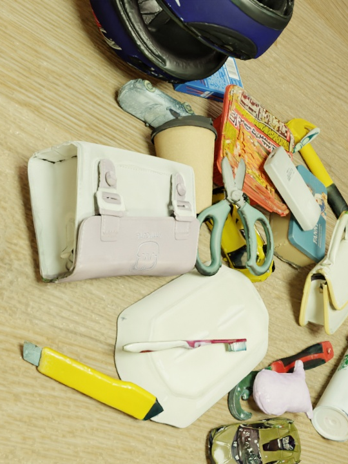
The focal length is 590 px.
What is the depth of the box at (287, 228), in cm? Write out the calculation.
Edge pixels: (300, 164), (298, 267)
Physical size across the line of sight: about 17.5 cm
Apparent size = sqrt((300 - 298)^2 + (267 - 164)^2) = 103 px
Depth = focal length * physical size / apparent size = 590 * 17.5 / 103 = 100.2 cm
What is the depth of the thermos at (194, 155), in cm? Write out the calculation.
Edge pixels: (197, 115), (197, 213)
Physical size across the line of sight: about 13.5 cm
Apparent size = 213 - 115 = 98 px
Depth = focal length * physical size / apparent size = 590 * 13.5 / 98 = 81.3 cm
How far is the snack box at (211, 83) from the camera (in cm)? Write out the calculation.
Edge pixels: (175, 90), (235, 60)
Physical size across the line of sight: about 11.2 cm
Apparent size = sqrt((235 - 175)^2 + (90 - 60)^2) = 67 px
Depth = focal length * physical size / apparent size = 590 * 11.2 / 67 = 98.6 cm
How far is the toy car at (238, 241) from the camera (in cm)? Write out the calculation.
Edge pixels: (222, 188), (253, 282)
Physical size across the line of sight: about 14.4 cm
Apparent size = sqrt((253 - 222)^2 + (282 - 188)^2) = 99 px
Depth = focal length * physical size / apparent size = 590 * 14.4 / 99 = 85.8 cm
